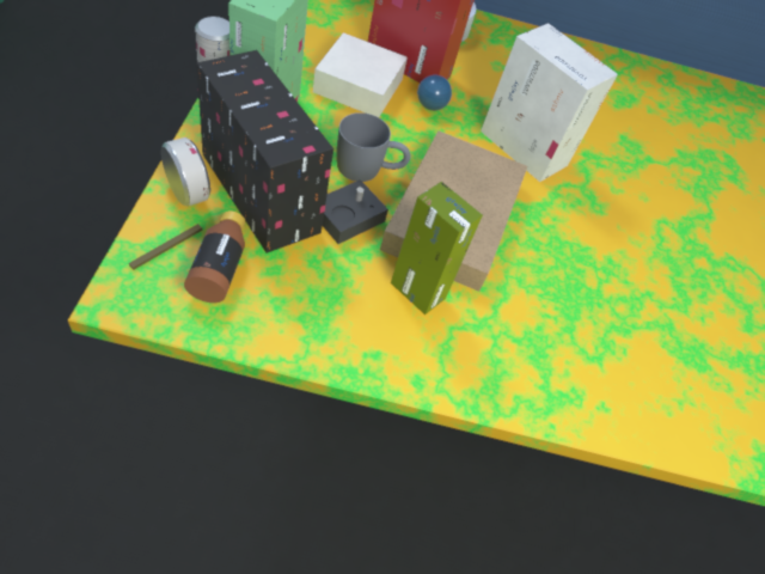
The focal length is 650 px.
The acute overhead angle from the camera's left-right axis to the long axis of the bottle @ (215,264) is 81°.
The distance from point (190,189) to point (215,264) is 12.1 cm.
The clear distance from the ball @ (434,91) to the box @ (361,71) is 3.8 cm.
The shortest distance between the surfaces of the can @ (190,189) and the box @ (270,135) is 3.1 cm.
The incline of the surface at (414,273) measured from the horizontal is 90°.
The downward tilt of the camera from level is 53°.
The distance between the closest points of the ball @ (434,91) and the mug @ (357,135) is 13.9 cm.
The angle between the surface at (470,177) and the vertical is 90°.
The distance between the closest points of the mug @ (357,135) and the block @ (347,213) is 1.7 cm.
